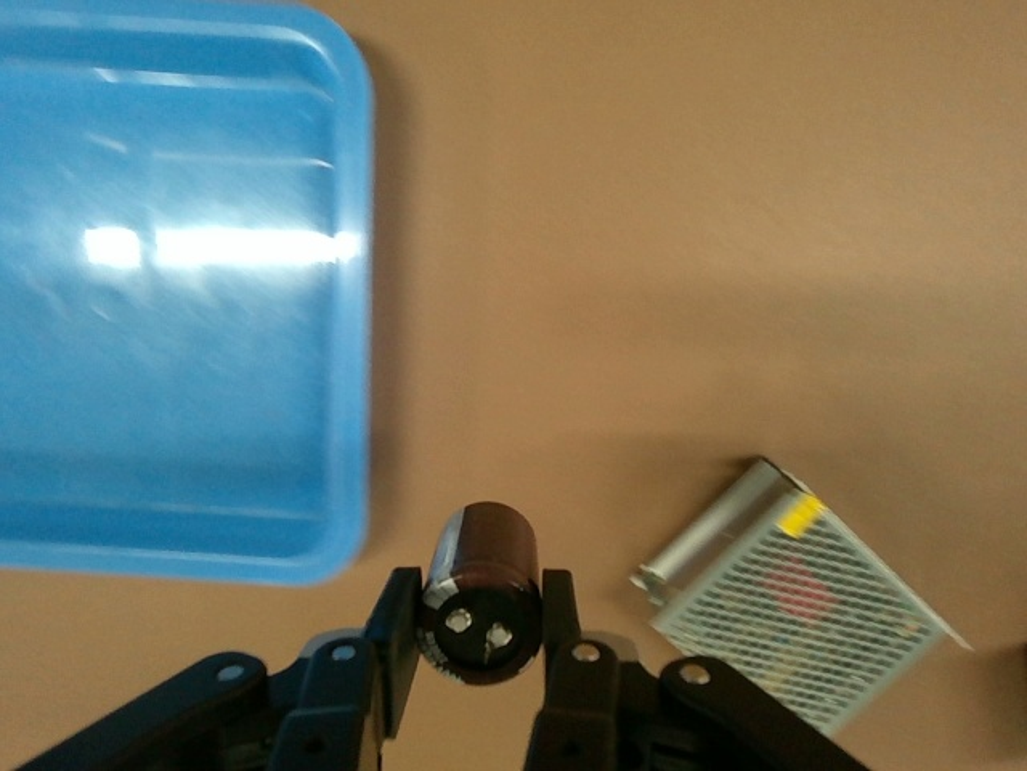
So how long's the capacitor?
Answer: 4.8 cm
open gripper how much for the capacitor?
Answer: 2.7 cm
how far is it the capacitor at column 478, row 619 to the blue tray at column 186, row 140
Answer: 27.2 cm
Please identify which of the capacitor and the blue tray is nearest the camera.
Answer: The capacitor
